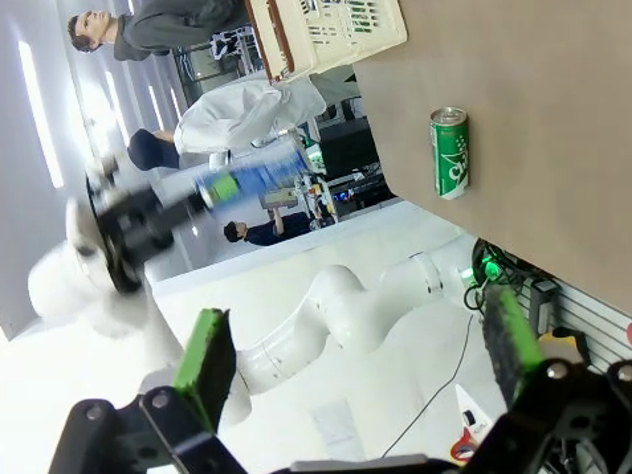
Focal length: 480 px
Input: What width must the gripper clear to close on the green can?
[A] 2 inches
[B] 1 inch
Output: A
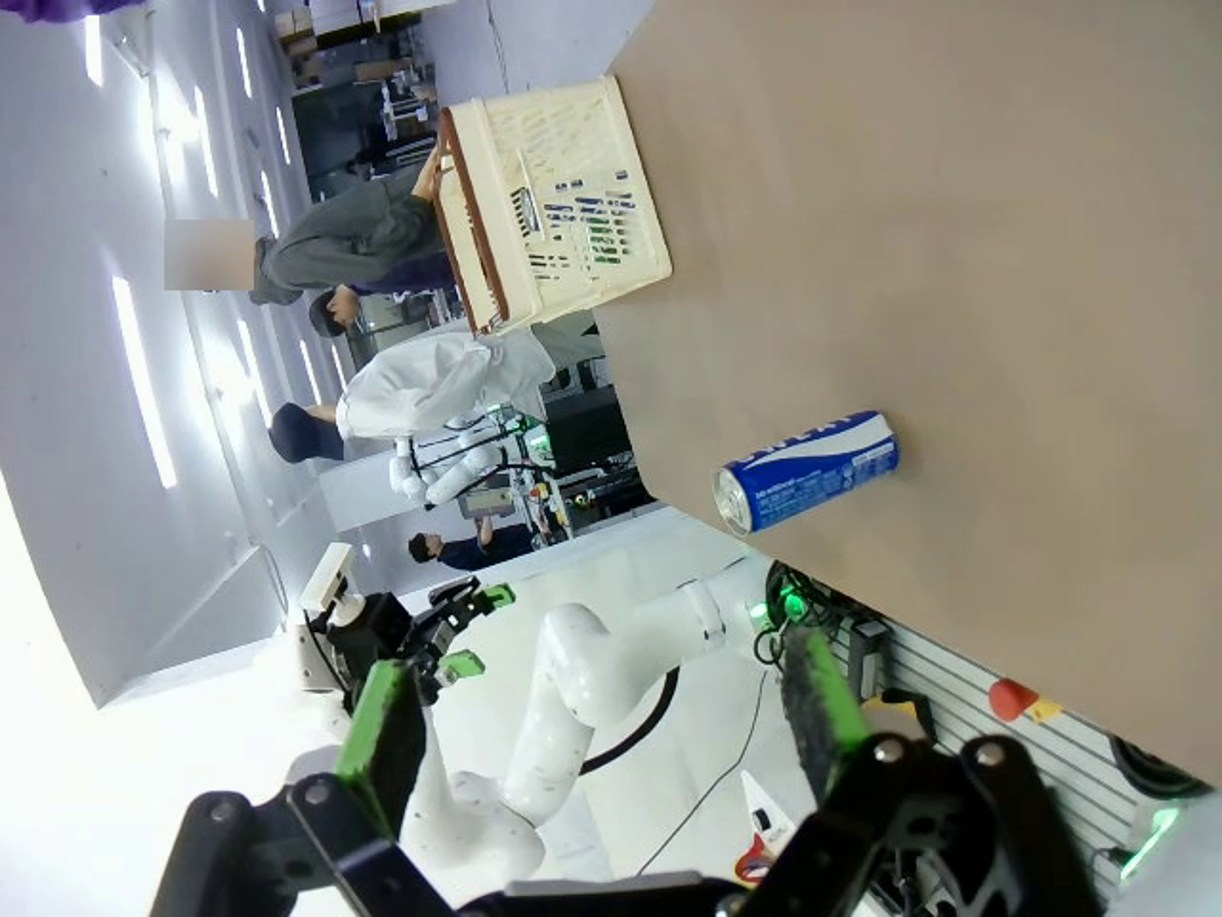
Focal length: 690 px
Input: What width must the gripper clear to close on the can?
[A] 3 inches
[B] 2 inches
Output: B
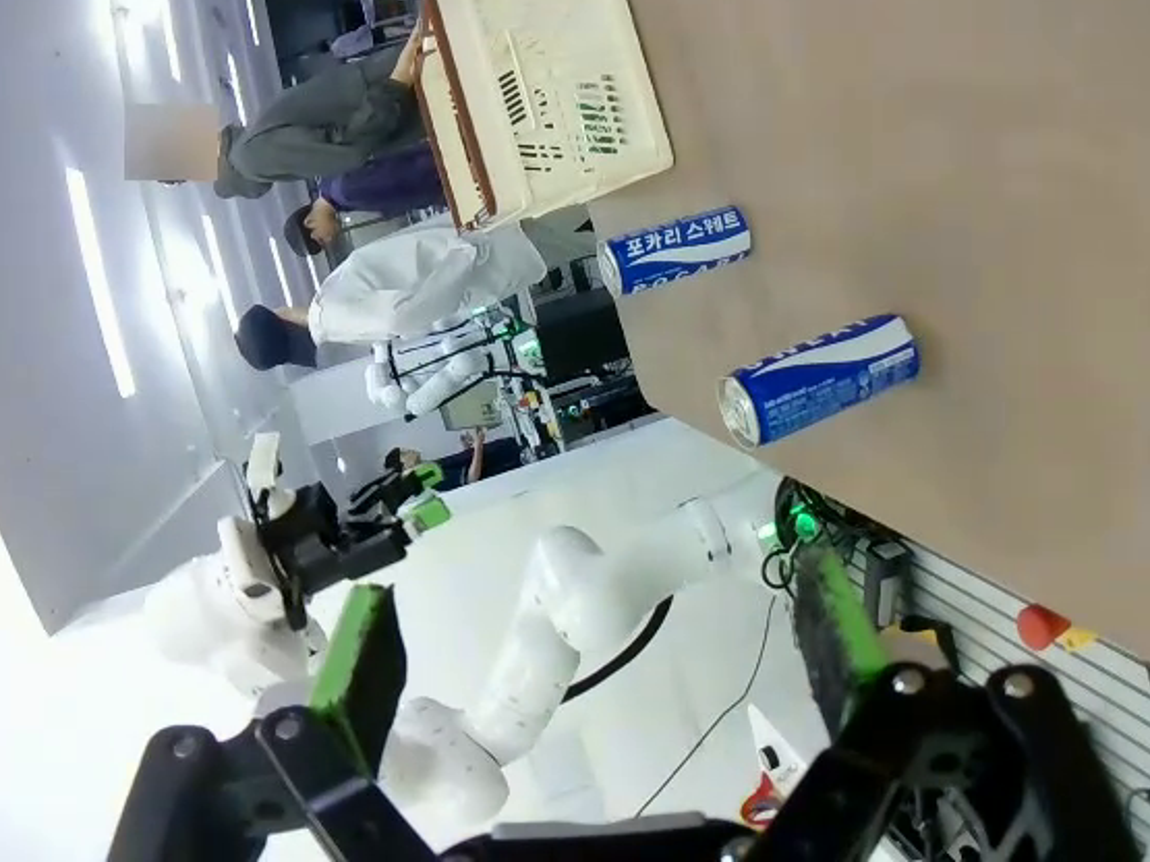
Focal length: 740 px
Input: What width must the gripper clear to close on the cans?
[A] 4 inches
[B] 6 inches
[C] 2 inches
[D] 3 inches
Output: C
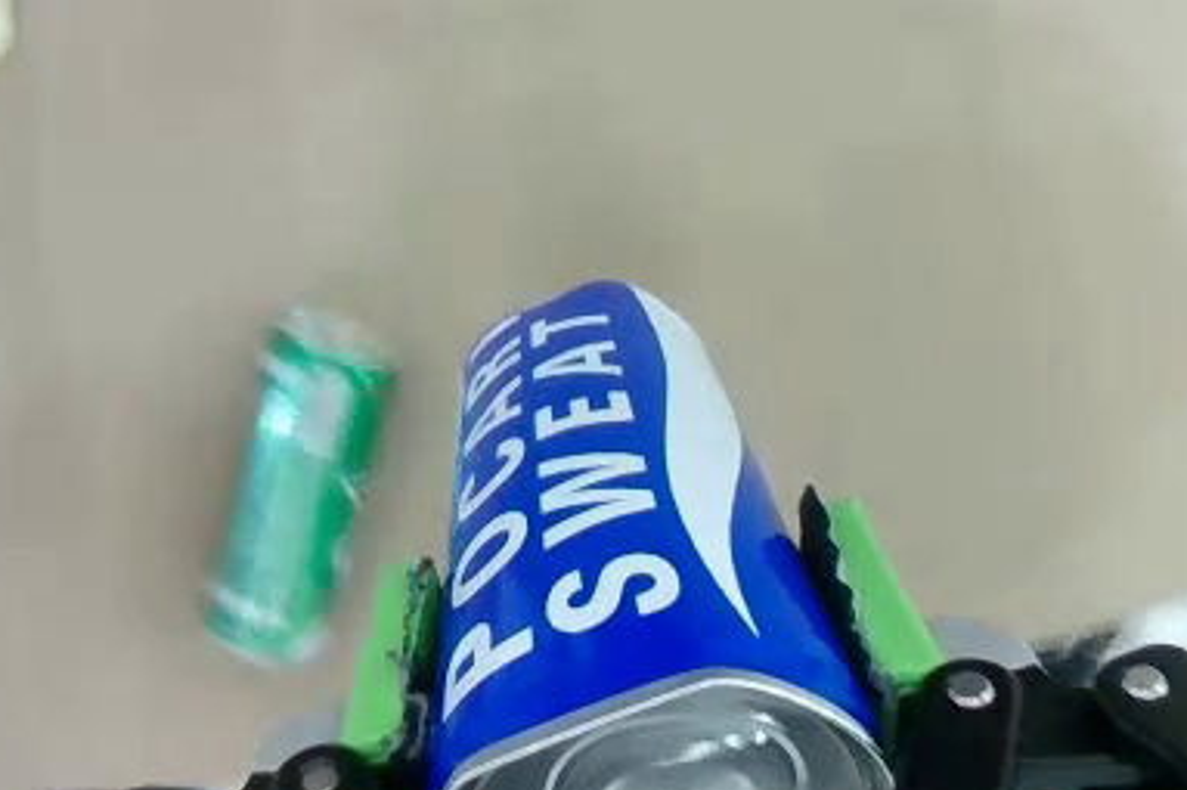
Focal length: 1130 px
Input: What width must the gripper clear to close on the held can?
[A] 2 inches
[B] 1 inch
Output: A
